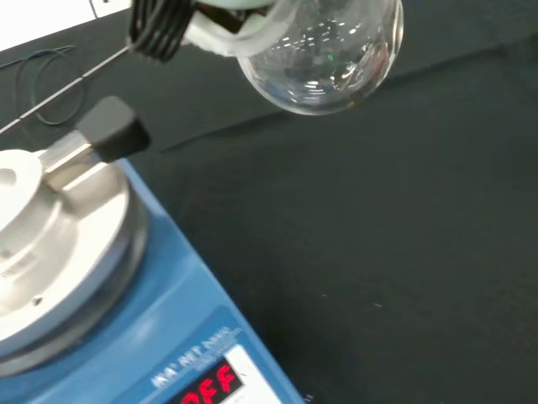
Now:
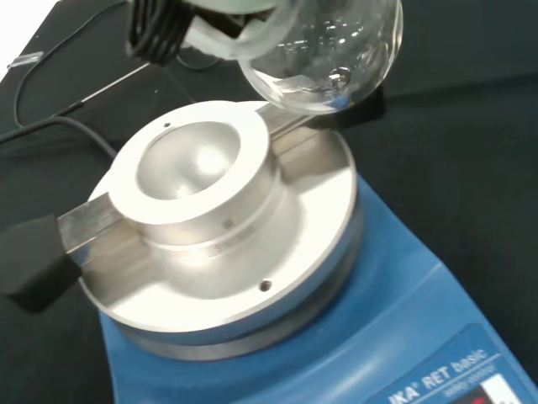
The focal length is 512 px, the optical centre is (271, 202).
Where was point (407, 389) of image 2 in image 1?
[166, 370]
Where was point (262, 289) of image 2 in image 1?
[35, 304]
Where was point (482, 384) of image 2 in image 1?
[226, 355]
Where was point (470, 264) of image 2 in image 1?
[263, 263]
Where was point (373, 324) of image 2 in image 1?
[144, 321]
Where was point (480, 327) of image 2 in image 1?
[226, 309]
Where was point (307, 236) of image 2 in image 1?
[79, 255]
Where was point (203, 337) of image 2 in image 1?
out of view
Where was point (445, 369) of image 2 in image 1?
[197, 347]
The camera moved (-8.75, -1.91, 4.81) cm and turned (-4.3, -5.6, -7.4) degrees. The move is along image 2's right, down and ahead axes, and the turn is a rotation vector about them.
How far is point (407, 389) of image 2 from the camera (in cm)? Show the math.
In image 1: (166, 370)
Lens distortion: small
Without the rotation = (166, 370) rotated by (4.3, 5.6, 7.4) degrees = (201, 315)
Shift in x = 201 - 407 = -206 px
Pixels from centre = 201 - 271 = -70 px
Depth = (focal length * move right - pixels from centre * move ahead) / shift = (512 * (-8.75) - (-70) * 4.81) / (-206) = (-4480 - (-336.7)) / (-206) = -4143.3 / (-206) = 20.1 cm
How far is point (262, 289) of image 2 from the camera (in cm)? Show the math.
In image 1: (35, 304)
Lens distortion: small
Without the rotation = (35, 304) rotated by (4.3, 5.6, 7.4) degrees = (87, 235)
Shift in x = 87 - 262 = -175 px
Pixels from centre = 87 - 271 = -184 px
Depth = (focal length * move right - pixels from centre * move ahead) / shift = (512 * (-8.75) - (-184) * 4.81) / (-175) = (-4480 - (-885.04)) / (-175) = -3594.96 / (-175) = 20.5 cm
